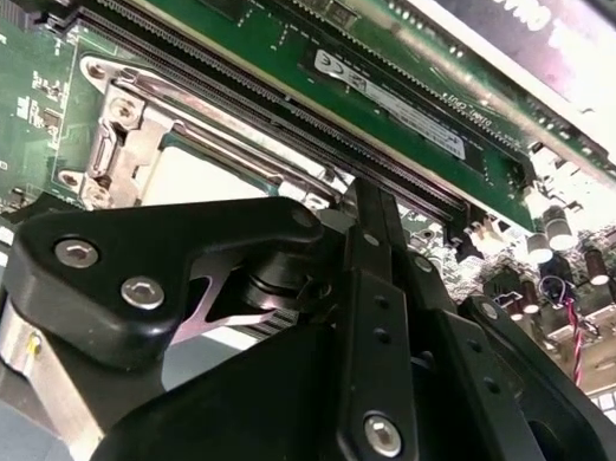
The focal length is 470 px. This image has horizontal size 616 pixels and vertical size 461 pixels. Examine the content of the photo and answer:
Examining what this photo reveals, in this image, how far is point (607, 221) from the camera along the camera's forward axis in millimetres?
159

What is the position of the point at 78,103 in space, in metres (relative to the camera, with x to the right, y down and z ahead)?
(-0.076, -0.042, 0.159)

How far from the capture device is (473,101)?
5.29 inches

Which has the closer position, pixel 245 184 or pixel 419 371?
pixel 419 371

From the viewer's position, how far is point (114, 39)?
134 mm

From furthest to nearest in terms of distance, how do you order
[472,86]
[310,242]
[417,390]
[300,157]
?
1. [300,157]
2. [310,242]
3. [417,390]
4. [472,86]

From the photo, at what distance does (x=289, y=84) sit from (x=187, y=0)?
2.8 cm

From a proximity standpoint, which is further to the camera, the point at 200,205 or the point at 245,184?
the point at 245,184

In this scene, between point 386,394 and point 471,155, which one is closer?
point 386,394

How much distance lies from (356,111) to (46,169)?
0.440 feet

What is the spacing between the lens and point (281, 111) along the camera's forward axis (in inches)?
5.72

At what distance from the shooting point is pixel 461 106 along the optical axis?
136mm

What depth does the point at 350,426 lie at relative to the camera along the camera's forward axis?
0.061 meters

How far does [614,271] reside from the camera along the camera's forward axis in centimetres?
17.3

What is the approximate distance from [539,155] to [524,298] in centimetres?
6.7

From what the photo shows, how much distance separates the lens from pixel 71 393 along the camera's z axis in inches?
2.68

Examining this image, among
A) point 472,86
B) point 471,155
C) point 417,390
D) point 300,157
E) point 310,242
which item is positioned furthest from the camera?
point 300,157

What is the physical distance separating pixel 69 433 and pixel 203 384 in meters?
0.023

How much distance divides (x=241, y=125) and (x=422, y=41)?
0.345 ft

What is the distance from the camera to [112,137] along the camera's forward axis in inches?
6.31

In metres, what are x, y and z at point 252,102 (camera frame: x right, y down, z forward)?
(-0.016, -0.038, 0.142)

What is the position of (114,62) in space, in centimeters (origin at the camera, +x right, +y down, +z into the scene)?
(-5.8, -5.1, 14.3)

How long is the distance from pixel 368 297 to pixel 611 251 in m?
0.130
